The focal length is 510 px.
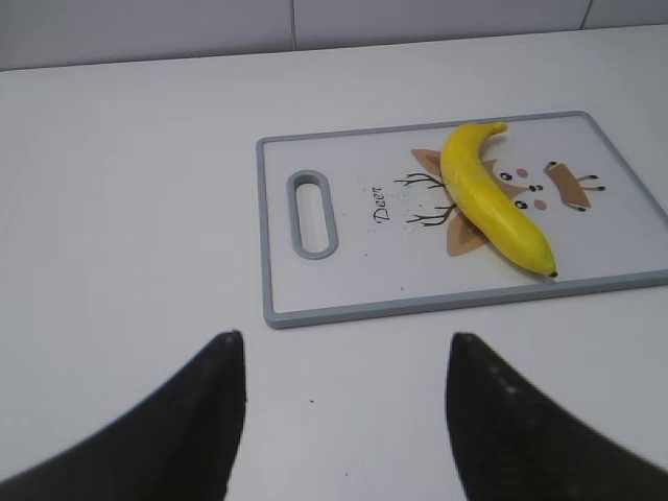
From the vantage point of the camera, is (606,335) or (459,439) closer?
(459,439)

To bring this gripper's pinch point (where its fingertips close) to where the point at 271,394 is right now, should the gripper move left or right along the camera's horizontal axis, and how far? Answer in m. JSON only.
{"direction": "left", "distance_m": 0.048}

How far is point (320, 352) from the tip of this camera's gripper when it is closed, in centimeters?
26.8

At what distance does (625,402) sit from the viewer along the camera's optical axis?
0.36 meters

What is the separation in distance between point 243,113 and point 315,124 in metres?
0.08

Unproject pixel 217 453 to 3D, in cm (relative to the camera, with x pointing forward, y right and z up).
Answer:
(9.8, -2.3, -4.2)

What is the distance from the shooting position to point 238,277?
0.43 m

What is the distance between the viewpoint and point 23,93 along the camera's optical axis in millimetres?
598

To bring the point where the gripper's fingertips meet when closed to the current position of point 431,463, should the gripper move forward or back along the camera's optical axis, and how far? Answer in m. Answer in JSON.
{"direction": "forward", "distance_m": 0.211}

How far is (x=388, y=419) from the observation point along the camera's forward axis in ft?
1.15

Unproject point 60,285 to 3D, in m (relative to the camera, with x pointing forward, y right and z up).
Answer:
(0.420, -0.225, -0.042)

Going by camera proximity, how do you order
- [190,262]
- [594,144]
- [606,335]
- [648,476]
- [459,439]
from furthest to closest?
[594,144], [190,262], [606,335], [459,439], [648,476]

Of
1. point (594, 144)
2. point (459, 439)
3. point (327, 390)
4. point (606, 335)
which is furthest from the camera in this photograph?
point (594, 144)

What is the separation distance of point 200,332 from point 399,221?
0.639 ft

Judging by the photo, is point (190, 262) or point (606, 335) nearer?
point (606, 335)

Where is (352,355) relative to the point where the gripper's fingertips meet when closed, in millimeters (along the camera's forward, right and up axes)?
(261, 9, -58)

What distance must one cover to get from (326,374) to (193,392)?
292 millimetres

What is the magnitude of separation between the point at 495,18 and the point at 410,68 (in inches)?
5.94

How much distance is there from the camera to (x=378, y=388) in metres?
0.36

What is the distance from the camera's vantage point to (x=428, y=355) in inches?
15.04

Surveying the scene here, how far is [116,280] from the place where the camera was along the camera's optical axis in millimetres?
424

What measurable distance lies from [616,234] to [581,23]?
0.40 m

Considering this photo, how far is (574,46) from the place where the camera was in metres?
0.68

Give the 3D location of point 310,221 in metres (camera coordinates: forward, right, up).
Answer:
(0.465, -0.024, 0.011)

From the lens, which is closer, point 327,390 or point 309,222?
point 327,390

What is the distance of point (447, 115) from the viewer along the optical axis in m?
0.58

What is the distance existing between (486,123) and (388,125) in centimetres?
10.4
